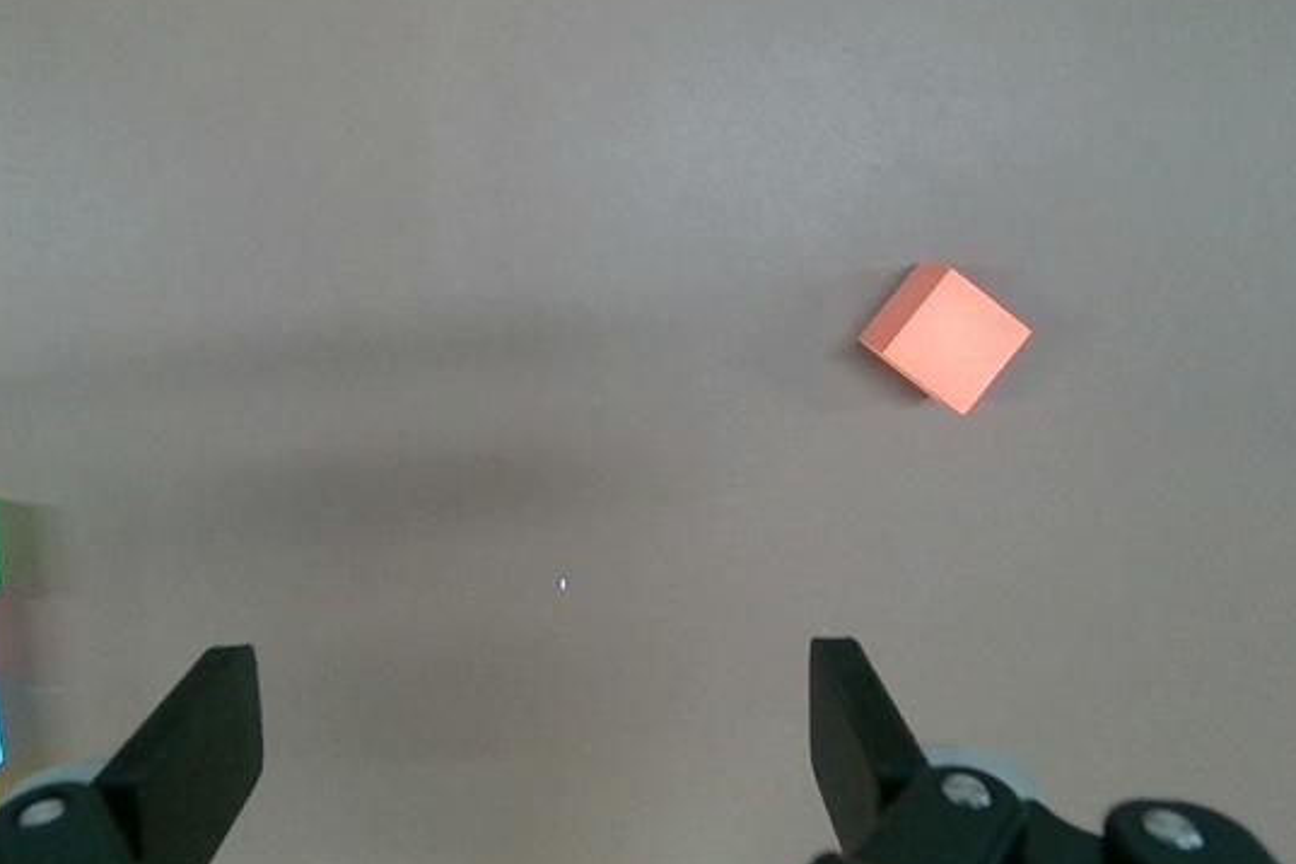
Pushing it away from the image centre, which direction does the orange cube at (937, 331) go: left or right?
Right
Gust hitting the orange cube at (937, 331) on its centre-facing side: would it move left or right in the photo?
Right
